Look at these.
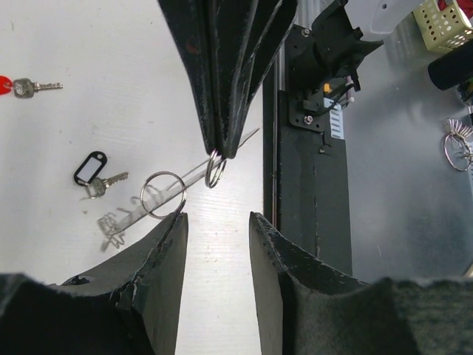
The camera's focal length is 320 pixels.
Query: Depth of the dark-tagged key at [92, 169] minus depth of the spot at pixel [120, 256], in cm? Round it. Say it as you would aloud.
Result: Twenty-eight centimetres
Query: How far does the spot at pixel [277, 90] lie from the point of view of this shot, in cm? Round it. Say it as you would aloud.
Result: Fifty-three centimetres
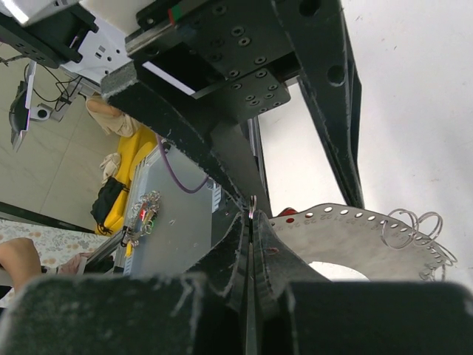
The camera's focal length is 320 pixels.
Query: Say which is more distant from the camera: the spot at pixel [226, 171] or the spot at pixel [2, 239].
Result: The spot at pixel [2, 239]
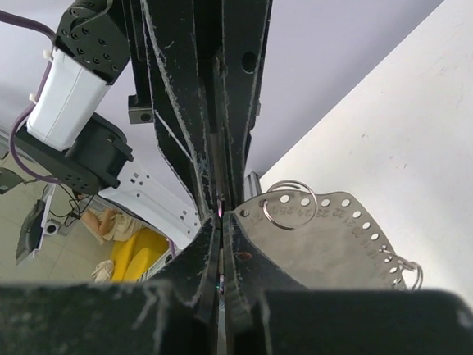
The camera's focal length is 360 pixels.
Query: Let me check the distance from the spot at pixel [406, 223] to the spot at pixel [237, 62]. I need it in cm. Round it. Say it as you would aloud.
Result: Forty-one centimetres
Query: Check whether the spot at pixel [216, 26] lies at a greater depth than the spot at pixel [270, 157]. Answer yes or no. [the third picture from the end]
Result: No
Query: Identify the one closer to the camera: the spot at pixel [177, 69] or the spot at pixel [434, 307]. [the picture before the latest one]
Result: The spot at pixel [434, 307]
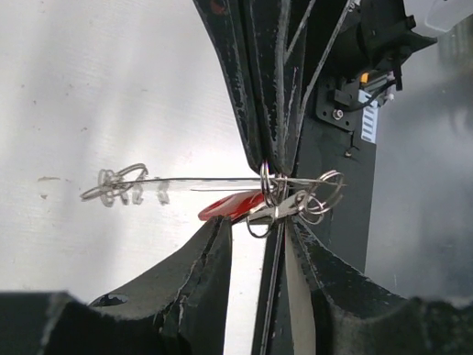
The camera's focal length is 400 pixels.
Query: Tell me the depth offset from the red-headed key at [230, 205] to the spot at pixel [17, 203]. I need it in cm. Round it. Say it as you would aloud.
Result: Nineteen centimetres
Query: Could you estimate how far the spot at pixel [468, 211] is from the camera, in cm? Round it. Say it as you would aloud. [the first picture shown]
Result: Sixty-five centimetres
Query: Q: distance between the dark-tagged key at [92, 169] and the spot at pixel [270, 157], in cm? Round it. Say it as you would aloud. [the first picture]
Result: Twenty-five centimetres
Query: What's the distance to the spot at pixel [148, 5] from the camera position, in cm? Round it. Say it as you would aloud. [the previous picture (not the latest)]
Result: Fifteen centimetres
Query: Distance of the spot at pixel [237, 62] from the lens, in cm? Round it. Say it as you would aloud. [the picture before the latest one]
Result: Sixteen centimetres
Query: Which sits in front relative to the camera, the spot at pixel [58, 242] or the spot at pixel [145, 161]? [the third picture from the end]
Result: The spot at pixel [145, 161]
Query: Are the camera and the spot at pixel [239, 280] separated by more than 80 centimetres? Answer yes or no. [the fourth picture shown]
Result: No
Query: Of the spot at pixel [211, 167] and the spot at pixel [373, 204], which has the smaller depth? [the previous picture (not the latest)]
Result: The spot at pixel [211, 167]
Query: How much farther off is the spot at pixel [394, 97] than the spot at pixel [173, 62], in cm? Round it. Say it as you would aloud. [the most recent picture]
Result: Sixteen centimetres
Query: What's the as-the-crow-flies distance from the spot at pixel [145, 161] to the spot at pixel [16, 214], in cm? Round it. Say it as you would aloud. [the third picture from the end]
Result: One hundred ninety centimetres
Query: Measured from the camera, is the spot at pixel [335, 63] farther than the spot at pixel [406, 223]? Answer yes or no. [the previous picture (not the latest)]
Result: Yes
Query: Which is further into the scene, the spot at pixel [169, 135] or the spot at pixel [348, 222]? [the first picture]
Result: The spot at pixel [348, 222]
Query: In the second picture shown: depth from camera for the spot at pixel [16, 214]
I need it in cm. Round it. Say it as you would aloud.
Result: Two hundred forty-four centimetres
